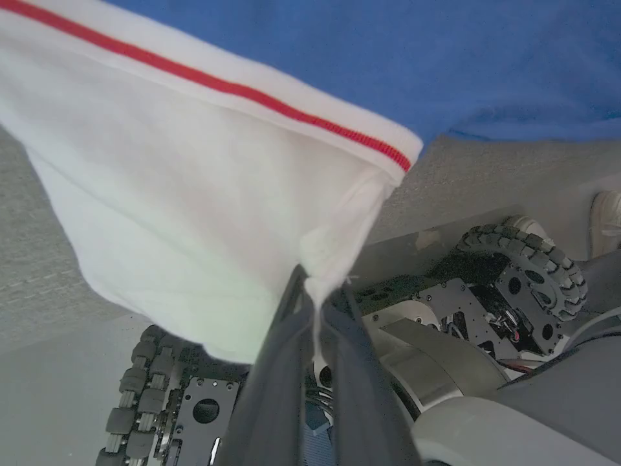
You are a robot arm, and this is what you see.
Looking through the camera, the garment at pixel (176, 213) is about 117 mm away.
Looking through the camera, point (166, 98) is about 111 mm away.
Looking through the camera, point (193, 296) is about 125 mm away.
Looking through the camera, point (68, 73) is about 100 mm away.
Looking through the camera, point (357, 151) is about 122 mm away.
